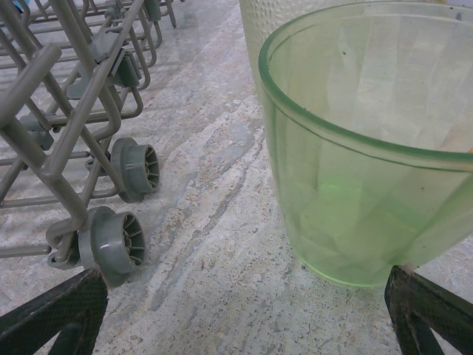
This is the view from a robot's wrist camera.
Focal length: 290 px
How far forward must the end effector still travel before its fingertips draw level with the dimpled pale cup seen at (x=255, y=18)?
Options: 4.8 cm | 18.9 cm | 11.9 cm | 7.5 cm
11.9 cm

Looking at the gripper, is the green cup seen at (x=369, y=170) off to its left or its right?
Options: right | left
right

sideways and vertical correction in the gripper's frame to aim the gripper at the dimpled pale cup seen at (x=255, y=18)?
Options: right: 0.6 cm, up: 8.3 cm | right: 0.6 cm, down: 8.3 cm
right: 0.6 cm, up: 8.3 cm

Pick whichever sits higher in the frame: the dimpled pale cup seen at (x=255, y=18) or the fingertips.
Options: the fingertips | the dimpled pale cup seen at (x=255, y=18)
the dimpled pale cup seen at (x=255, y=18)

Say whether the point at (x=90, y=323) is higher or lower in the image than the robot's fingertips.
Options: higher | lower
lower

